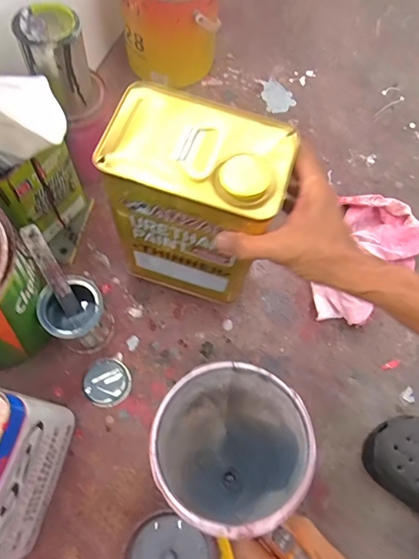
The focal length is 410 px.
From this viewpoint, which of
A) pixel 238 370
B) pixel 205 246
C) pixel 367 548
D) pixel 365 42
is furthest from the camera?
pixel 365 42

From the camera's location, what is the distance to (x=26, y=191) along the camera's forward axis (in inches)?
19.71

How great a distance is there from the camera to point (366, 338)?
0.606 m

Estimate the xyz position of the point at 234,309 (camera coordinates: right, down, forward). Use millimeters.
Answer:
(38, 45, 613)

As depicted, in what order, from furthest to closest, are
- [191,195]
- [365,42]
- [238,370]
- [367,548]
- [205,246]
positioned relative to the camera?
[365,42], [367,548], [205,246], [191,195], [238,370]

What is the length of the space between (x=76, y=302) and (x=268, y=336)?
27.3 centimetres

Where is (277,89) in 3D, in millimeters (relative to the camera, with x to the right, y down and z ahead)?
(129, -358, 779)

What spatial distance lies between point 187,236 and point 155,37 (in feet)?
1.392

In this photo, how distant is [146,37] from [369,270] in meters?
0.544

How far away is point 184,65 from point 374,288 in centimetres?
54.5

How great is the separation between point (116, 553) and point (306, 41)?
927mm

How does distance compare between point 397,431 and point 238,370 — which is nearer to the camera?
point 238,370

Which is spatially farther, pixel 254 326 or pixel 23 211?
pixel 254 326

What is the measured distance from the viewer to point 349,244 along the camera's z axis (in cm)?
38.9

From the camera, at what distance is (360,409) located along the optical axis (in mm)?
578

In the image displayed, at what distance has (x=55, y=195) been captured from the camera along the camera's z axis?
557mm

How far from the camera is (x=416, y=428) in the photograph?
53.6 centimetres

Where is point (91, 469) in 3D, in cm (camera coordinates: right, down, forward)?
(-14.9, 23.9, 52.0)

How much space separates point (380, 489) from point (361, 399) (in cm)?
11.4

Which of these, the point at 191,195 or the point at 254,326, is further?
the point at 254,326

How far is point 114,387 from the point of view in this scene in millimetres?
550

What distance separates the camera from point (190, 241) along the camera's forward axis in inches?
17.09

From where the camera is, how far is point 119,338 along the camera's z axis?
583mm
